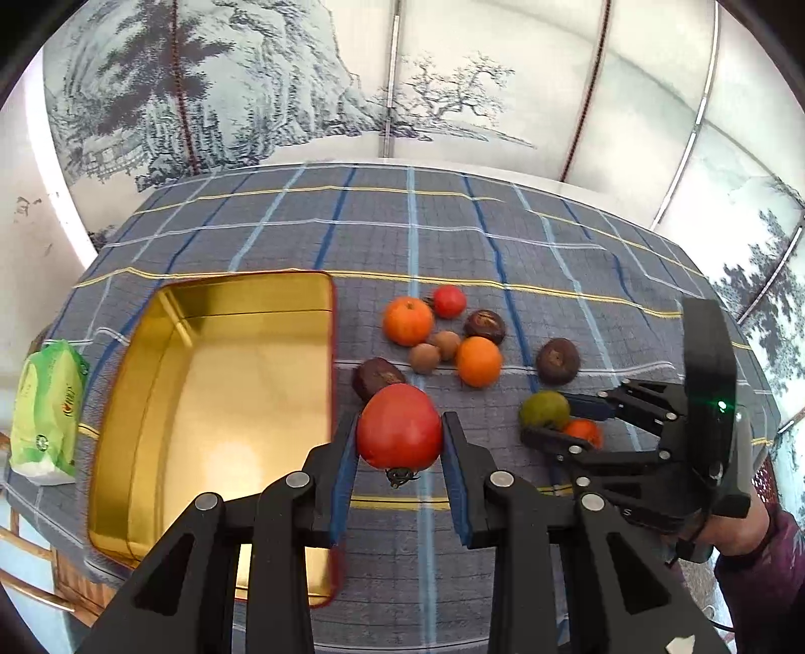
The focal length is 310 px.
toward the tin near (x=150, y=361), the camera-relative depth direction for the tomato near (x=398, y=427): farther
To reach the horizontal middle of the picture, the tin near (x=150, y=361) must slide right.
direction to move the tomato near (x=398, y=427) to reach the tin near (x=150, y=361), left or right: left
